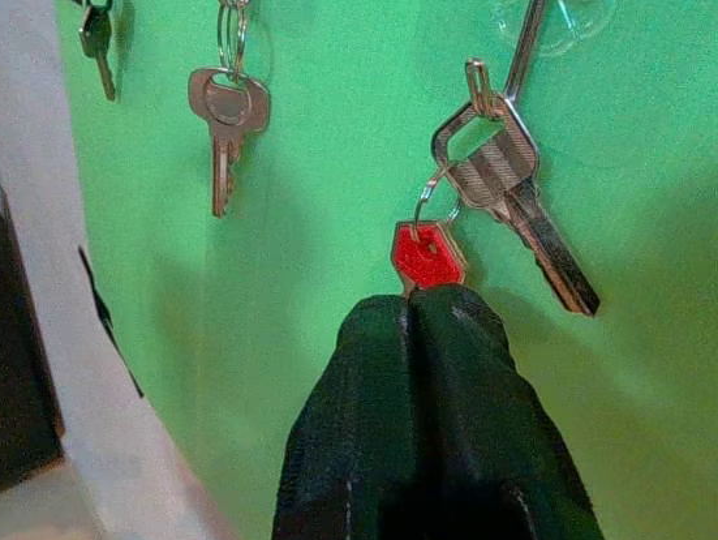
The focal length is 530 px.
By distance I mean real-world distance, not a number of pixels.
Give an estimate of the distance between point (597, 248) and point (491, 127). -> 3.1 centimeters
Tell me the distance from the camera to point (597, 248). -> 9.7 centimeters
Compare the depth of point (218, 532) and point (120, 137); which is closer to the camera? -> point (120, 137)
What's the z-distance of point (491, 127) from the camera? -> 10.4 centimeters
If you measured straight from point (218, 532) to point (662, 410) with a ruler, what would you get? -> 31.5 centimeters
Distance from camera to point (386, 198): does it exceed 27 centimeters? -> no
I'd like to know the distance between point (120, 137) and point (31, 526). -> 85.8 centimeters
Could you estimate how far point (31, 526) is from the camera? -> 84.2 centimeters
